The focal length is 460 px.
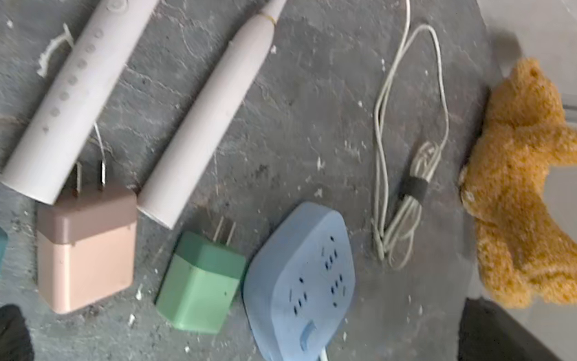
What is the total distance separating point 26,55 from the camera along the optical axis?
0.192 metres

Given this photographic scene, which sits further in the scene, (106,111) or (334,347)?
(334,347)

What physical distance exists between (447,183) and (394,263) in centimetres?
16.2

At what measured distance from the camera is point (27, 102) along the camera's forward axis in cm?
19.8

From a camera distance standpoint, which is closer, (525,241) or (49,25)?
(49,25)

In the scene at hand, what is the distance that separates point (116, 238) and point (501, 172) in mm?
557

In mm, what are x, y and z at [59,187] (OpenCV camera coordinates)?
(-101, 2, 199)

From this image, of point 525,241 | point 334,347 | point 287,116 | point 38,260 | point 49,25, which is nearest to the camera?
point 49,25

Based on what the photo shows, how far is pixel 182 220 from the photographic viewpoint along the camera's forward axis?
0.290 metres

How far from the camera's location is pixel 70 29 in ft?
0.670

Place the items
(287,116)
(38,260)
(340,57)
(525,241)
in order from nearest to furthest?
(38,260) → (287,116) → (340,57) → (525,241)

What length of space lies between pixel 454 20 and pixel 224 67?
0.422 m

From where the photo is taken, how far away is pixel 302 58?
0.350 m

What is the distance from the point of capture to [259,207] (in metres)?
0.347

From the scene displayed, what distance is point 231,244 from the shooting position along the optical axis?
0.332 metres

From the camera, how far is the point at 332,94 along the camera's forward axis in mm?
392

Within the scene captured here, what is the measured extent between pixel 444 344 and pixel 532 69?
389 mm

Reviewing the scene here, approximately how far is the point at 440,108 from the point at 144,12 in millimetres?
460

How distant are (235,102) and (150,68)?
5.4cm

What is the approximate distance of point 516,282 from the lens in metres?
0.687

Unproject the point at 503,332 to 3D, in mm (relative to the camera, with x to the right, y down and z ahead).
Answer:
(38, 24, 95)

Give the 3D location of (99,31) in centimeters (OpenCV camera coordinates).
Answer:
(-8.8, -6.4, 19.8)

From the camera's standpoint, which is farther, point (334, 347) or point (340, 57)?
point (334, 347)
